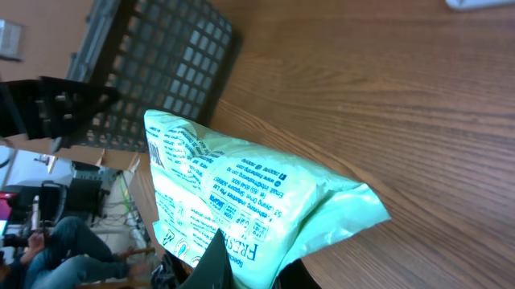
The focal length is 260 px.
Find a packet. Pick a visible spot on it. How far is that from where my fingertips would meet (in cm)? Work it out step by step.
Where the fingertips would meet: pixel (254, 239), depth: about 9.5 cm
Packet: pixel (285, 208), depth: about 7.2 cm
Ahead = object depth - fingertip depth = 7.2 - 9.5 = -2.3 cm
Right of the fingertips: about 0.8 cm
Down from the fingertips: about -1.7 cm
Straight-line distance = sqrt(ahead^2 + right^2 + down^2) = sqrt((-2.3)^2 + 0.8^2 + (-1.7)^2) = 3.0 cm
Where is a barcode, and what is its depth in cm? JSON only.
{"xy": [153, 147], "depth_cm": 11.2}
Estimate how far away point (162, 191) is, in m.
0.113
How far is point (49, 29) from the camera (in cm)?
63.8
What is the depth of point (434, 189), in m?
0.282
